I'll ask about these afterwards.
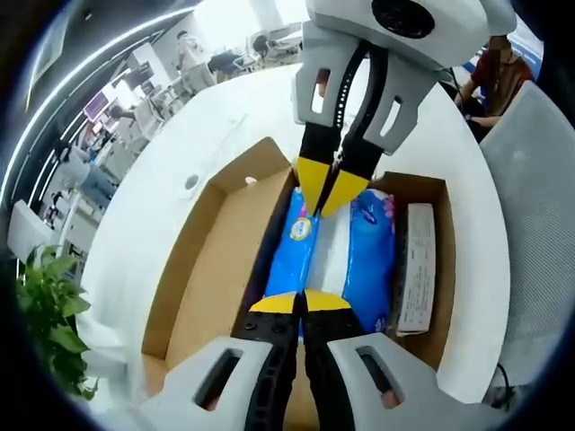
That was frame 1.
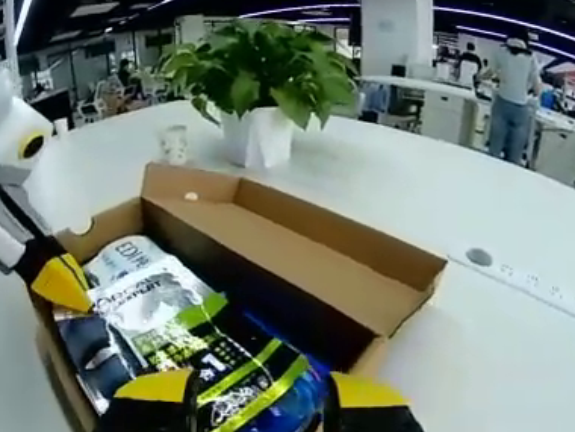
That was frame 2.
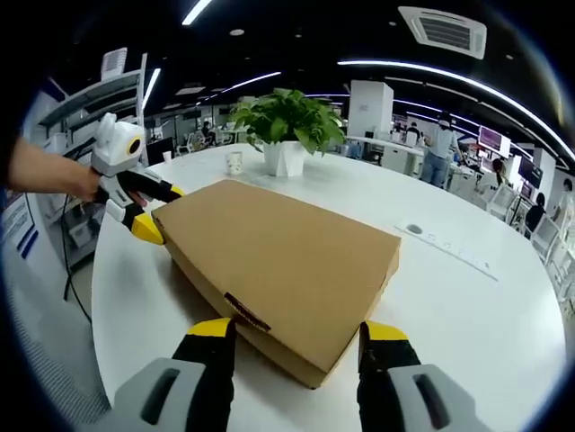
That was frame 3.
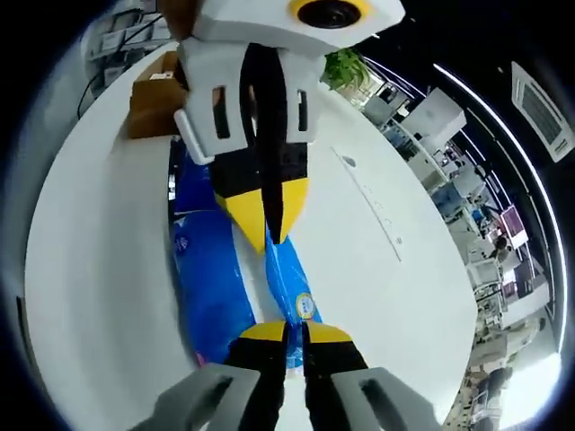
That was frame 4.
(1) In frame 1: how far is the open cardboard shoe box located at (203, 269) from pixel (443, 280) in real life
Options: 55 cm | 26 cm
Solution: 26 cm
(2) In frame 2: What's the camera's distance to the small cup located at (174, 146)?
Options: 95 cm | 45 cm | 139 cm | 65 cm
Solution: 65 cm
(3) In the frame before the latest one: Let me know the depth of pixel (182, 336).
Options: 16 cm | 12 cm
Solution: 16 cm
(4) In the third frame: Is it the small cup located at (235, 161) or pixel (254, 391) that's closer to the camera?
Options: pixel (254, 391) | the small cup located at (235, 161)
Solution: pixel (254, 391)
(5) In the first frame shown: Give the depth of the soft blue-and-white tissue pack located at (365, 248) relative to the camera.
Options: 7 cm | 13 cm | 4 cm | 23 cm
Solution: 13 cm
